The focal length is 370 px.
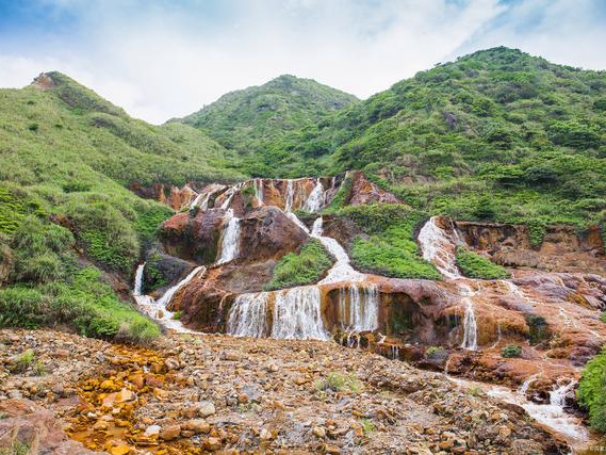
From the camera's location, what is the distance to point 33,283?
1421 centimetres

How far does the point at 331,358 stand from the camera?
12546 millimetres

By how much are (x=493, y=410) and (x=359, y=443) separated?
3318 mm

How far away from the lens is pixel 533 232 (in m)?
25.8

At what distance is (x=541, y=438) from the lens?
7.08 meters

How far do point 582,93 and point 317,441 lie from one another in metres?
63.0

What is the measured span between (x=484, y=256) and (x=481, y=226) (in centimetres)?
387

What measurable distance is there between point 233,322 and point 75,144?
35.5 metres

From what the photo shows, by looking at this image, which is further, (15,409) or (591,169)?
(591,169)

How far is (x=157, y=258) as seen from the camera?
2488cm

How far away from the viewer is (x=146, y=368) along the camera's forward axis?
375 inches

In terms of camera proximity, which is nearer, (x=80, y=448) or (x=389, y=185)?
(x=80, y=448)

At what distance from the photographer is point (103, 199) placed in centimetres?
2633

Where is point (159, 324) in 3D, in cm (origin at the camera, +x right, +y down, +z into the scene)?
(-599, 404, 1547)

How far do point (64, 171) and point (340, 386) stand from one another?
107 ft

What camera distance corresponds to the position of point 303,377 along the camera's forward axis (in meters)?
9.80

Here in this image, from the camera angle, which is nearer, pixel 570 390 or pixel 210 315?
pixel 570 390

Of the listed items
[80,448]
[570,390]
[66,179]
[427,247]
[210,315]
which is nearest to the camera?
[80,448]

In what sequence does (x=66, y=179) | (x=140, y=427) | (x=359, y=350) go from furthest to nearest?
1. (x=66, y=179)
2. (x=359, y=350)
3. (x=140, y=427)

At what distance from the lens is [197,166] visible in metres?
47.5

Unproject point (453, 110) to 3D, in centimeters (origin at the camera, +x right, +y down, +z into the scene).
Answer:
(1846, -1440, 4598)

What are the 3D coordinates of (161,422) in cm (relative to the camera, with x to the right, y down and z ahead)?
(-260, 357, 680)

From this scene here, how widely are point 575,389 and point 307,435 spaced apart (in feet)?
26.7
